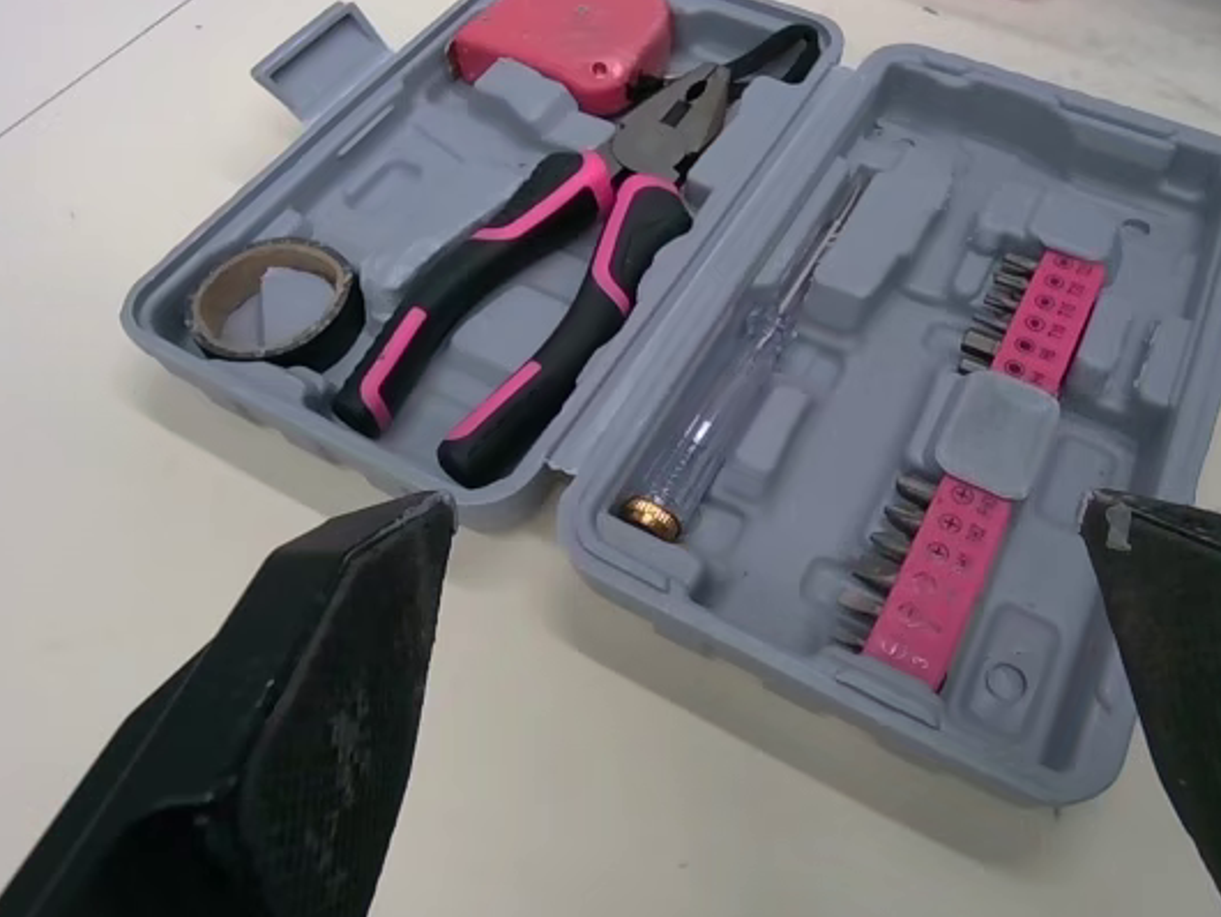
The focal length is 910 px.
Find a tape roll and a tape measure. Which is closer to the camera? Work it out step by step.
Tape roll: pixel (275, 296), depth ≈ 24.2 cm
Tape measure: pixel (556, 42), depth ≈ 28.4 cm
Comparison: 24.2 < 28.4
Closer: tape roll
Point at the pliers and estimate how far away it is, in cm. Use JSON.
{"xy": [623, 256], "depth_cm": 23.6}
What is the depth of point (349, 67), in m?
0.272
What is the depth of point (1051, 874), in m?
0.172
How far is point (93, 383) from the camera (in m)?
0.238
